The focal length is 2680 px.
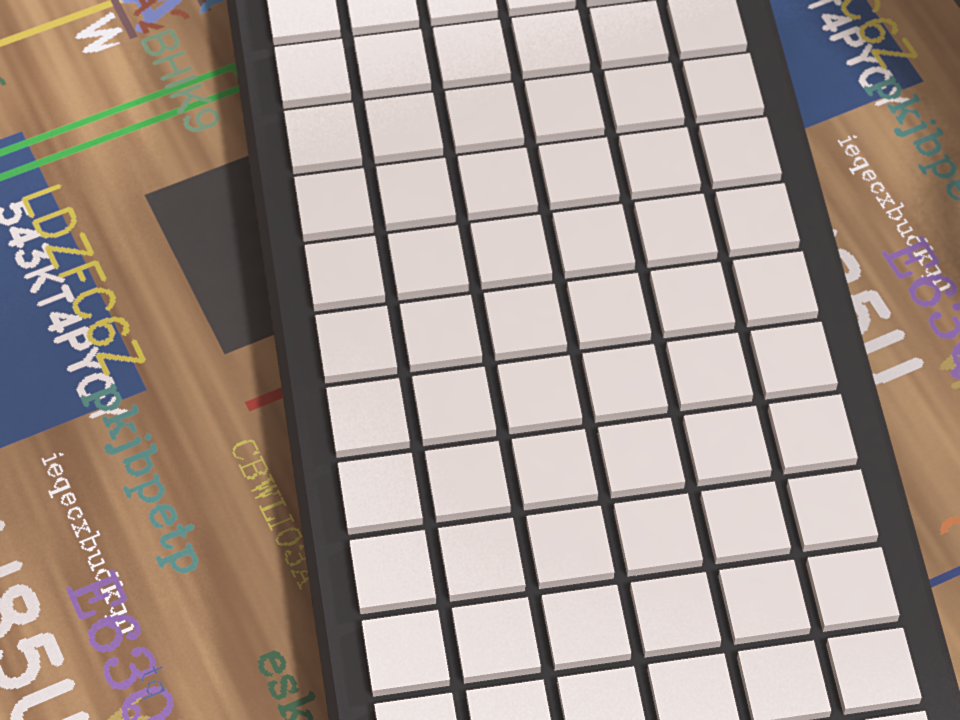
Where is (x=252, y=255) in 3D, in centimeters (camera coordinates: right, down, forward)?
(-5.3, -2.4, 62.5)

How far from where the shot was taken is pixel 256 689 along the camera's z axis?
568 millimetres

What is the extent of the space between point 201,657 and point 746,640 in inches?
4.56

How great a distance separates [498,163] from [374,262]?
3.9 centimetres

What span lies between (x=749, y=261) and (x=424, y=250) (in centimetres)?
7.3

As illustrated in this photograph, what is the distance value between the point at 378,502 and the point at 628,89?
0.124m

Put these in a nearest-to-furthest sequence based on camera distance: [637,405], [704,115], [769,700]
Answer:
[769,700]
[637,405]
[704,115]

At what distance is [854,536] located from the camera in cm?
56.9

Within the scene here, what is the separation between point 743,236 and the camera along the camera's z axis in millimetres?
609

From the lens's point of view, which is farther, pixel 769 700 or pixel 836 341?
pixel 836 341

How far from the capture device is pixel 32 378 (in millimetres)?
608

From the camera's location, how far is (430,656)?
1.817 ft

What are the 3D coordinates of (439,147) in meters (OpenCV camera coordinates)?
(-0.009, -0.049, 0.621)

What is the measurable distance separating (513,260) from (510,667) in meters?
0.100

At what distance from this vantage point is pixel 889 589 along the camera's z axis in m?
0.563

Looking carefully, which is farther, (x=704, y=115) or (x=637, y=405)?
(x=704, y=115)

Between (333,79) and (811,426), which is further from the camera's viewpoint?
(333,79)

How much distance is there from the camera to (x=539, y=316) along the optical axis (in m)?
0.597

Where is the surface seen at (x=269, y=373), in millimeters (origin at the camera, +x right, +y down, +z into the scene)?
(-48, 3, 609)

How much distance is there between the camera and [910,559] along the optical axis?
1.869 feet

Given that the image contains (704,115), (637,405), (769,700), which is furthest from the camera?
(704,115)

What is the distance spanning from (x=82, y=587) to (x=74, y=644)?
0.53 inches

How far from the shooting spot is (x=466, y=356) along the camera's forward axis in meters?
0.592
